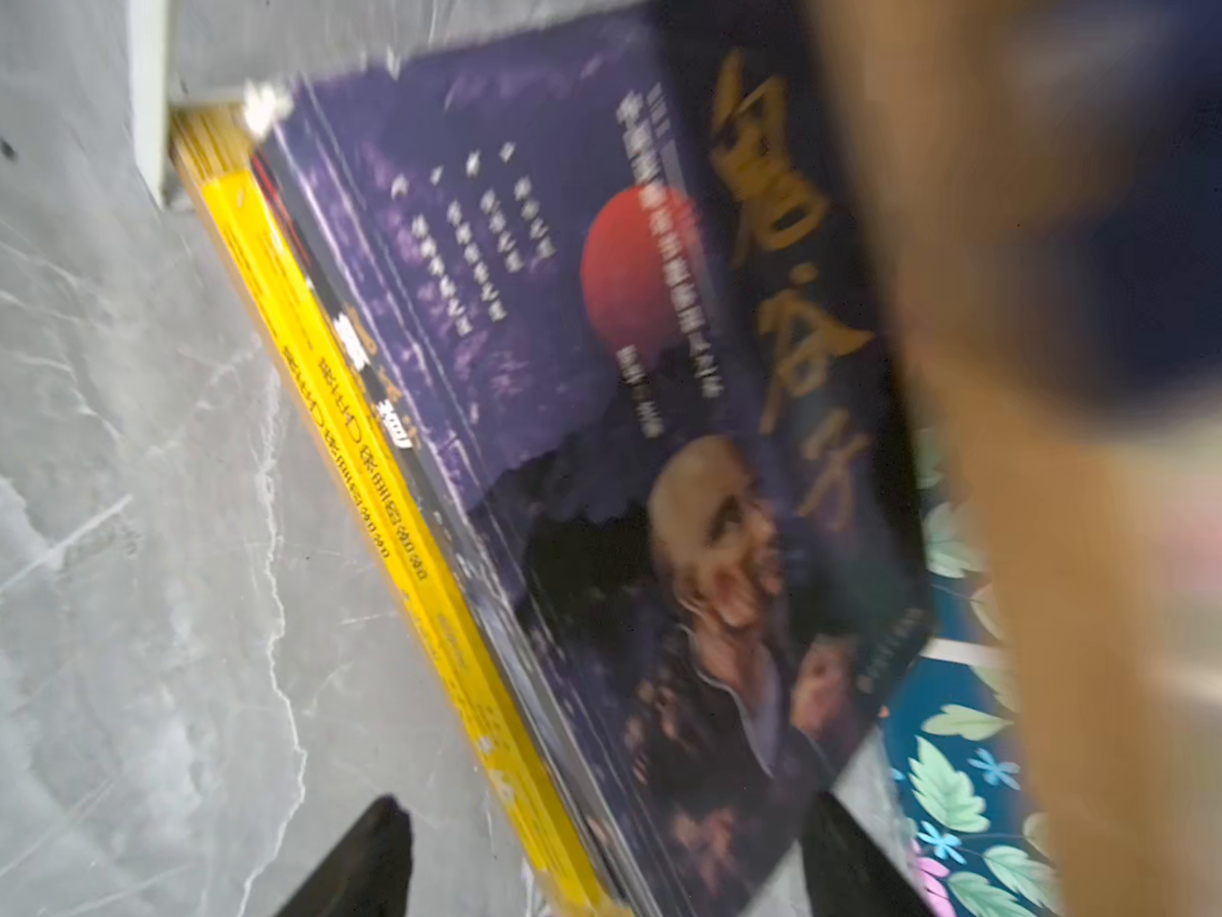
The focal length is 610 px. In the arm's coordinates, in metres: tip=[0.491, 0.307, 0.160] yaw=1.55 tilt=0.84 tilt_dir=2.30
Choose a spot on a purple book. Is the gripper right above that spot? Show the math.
Purple book: at (569, 209)
Spot straight below the gripper: (323, 661)
Error right in the picture: about 0.015 m
Error up in the picture: about 0.106 m
Picture right, in the arm's axes = (cos(yaw), sin(yaw)) = (cos(1.55), sin(1.55)) = (0.021, 1.000)
Picture up, in the arm's axes = (-sin(yaw), cos(yaw)) = (-1.000, 0.021)
Move = error right * picture right + error up * picture up = 0.015 * (0.021, 1.000) + 0.106 * (-1.000, 0.021) = (-0.106, 0.017) m
New position = tip + move = (0.491, 0.307) + (-0.106, 0.017) = (0.385, 0.324) m
Length of the move = sqrt((-0.106)^2 + 0.017^2) = 0.107 m
Lined up (within 0.02 m)? 0.107 >= 0.02, so no
